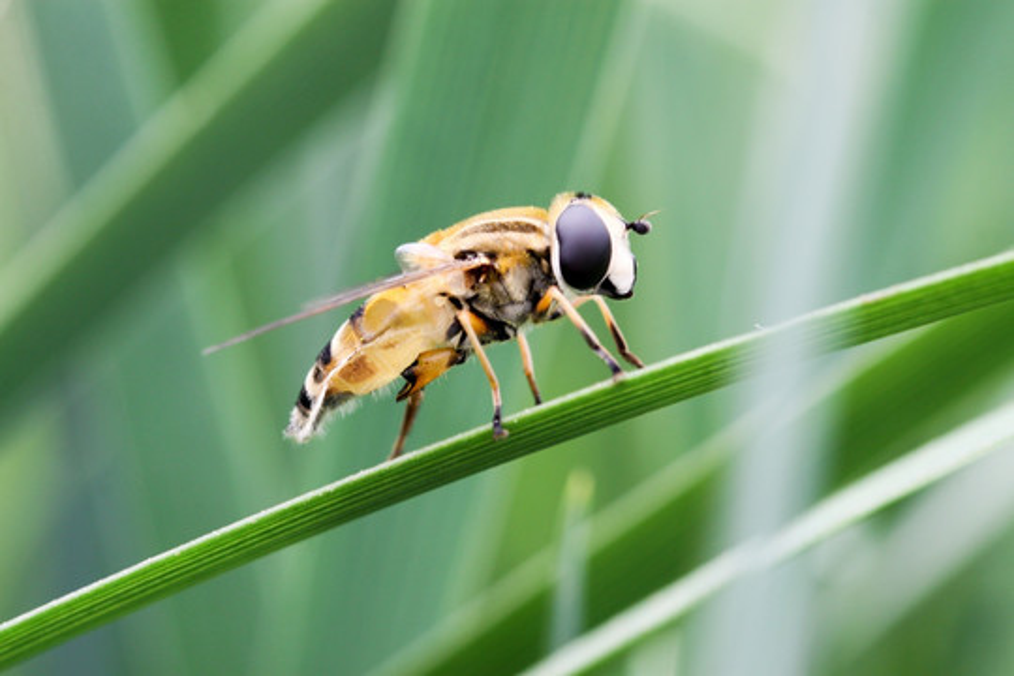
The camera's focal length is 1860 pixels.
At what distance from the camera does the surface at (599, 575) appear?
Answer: 4.7 centimeters.
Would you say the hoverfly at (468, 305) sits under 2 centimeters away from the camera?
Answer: No.
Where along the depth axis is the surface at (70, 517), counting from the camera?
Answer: 6.3 centimeters.
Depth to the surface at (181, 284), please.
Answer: 6.1 centimeters.
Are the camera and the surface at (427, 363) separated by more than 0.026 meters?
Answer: Yes.
